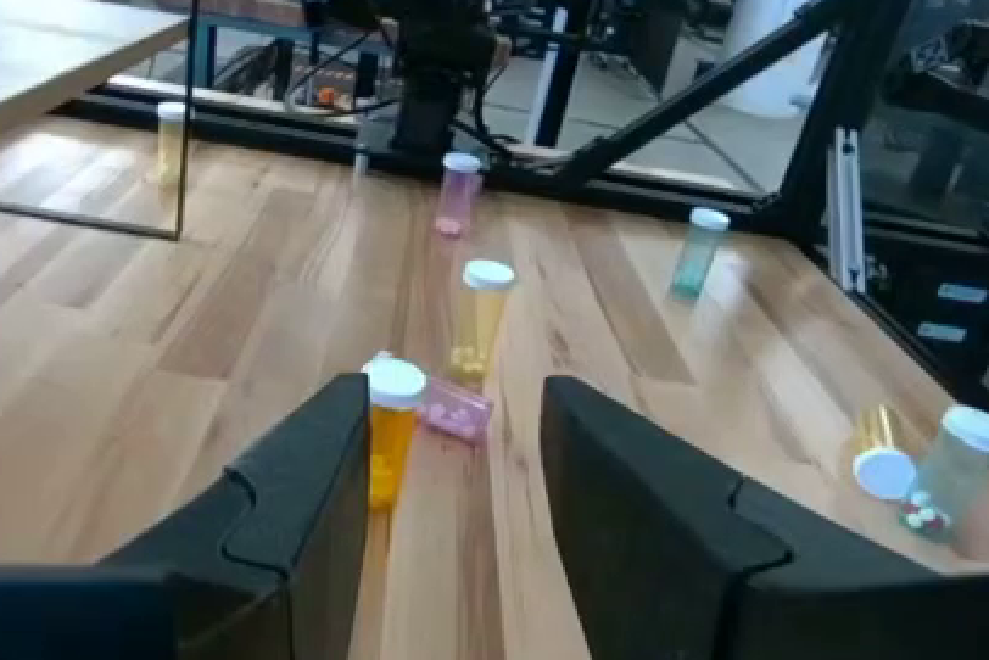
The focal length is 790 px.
How far do the fingertips need to slide left or right to match up with the orange-yellow bottle at pixel column 395, row 376?
=> To line the gripper up with the orange-yellow bottle at pixel column 395, row 376, it needs to move 0.5 inches to the left.
How far do the fingertips need to slide left or right to match up with the white cap at pixel column 968, row 424?
=> To line the gripper up with the white cap at pixel column 968, row 424, it needs to move 10.0 inches to the right.
How much does the wrist need to advance for the fingertips to be even with the orange-yellow bottle at pixel column 395, row 376?
=> Along the tool axis, the orange-yellow bottle at pixel column 395, row 376 sits beyond the tool tip by 7.6 inches.
In its own camera frame, must the tool tip rise or drop to point straight at the white cap at pixel column 968, row 424?
=> In my own camera frame, to point at the white cap at pixel column 968, row 424 I have to go down.
Forward gap along the gripper's pointing direction between gripper tips and the white cap at pixel column 968, row 424?
=> The gripper's remaining advance to be level with the white cap at pixel column 968, row 424 is 8.8 inches.
